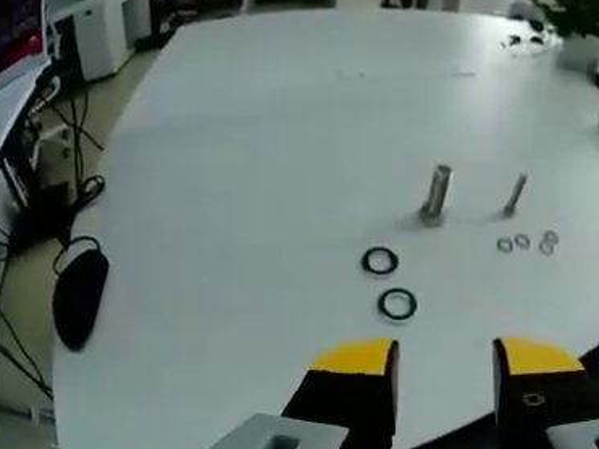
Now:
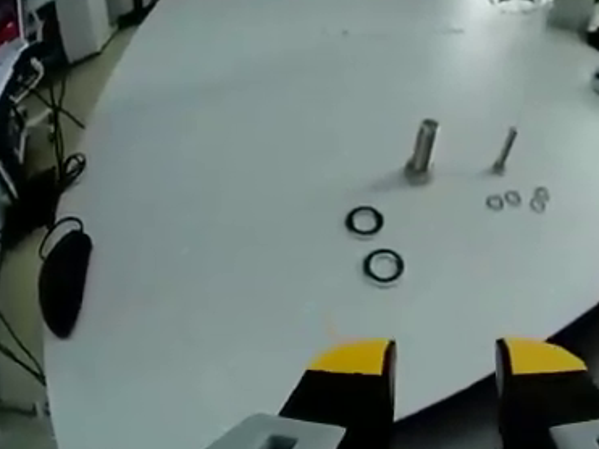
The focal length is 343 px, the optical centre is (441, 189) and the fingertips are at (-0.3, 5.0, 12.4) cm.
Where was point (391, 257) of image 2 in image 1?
[404, 296]
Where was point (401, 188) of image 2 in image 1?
[415, 230]
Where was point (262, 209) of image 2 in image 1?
[279, 245]
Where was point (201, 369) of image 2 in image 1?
[211, 391]
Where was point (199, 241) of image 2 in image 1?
[215, 271]
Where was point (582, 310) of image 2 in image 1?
[587, 349]
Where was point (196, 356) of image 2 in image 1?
[207, 379]
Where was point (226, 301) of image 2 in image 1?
[241, 330]
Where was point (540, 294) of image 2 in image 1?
[548, 331]
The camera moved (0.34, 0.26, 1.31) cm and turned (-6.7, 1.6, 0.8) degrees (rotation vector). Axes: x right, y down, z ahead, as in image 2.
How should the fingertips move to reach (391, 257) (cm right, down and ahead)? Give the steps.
In image 1: (404, 296)
Lens distortion: small
Corrected for the turn = (404, 296) rotated by (6.7, -1.6, -0.8) degrees = (397, 254)
Parallax in x = 397 - 391 = 6 px, too small to triangulate
Estimated depth: about 29.4 cm
Right of the camera: about -4.4 cm
Down from the camera: about 6.0 cm
From the fingertips = (right, down, depth) - fingertips = (-4.4, 6.0, 29.4) - (-0.3, 5.0, 12.4) = (-4.1, 1.0, 17.0) cm
Between the fingers? no
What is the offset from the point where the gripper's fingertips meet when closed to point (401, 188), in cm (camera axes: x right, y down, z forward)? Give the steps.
In image 1: (415, 230)
Lens distortion: small
Corrected for the turn = (415, 230) rotated by (6.7, -1.6, -0.8) degrees = (406, 190)
Parallax in x = 406 - 401 = 5 px, too small to triangulate
Estimated depth: about 35.0 cm
Right of the camera = (x - centre x) * depth / focal length = (401 - 441) * 35.0 / 343 = -4.1 cm
Down from the camera = (y - centre y) * depth / focal length = (188 - 189) * 35.0 / 343 = -0.1 cm
From the fingertips = (right, down, depth) - fingertips = (-4.1, -0.1, 35.0) - (-0.3, 5.0, 12.4) = (-3.8, -5.1, 22.6) cm
Between the fingers? no
